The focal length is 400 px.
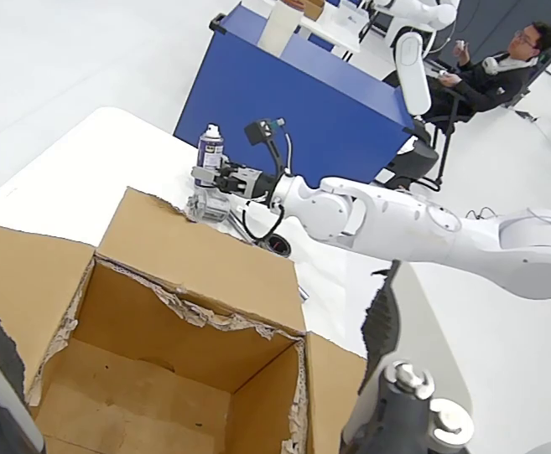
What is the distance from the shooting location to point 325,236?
2.280 feet

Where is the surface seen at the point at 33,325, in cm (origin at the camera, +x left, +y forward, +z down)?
(18.3, 27.5, 7.6)

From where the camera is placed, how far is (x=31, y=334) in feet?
0.882

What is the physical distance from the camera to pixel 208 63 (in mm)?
1129

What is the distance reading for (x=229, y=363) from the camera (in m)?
0.452

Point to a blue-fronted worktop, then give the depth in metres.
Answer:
(287, 105), 1.165 metres

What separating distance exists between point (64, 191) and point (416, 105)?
7.607ft

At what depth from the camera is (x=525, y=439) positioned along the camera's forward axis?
1.852 metres

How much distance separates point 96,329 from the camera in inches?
16.48

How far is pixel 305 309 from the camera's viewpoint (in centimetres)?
67.7

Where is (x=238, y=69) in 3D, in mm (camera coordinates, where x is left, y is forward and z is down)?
(100, 1125, -435)

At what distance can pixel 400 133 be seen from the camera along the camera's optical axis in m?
1.186

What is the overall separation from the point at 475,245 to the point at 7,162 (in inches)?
60.76

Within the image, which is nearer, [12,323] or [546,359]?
[12,323]

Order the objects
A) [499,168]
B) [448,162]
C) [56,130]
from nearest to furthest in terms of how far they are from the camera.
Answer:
[56,130]
[448,162]
[499,168]

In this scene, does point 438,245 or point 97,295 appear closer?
point 97,295

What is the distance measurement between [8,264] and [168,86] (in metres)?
2.319

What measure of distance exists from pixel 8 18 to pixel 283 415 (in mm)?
2659
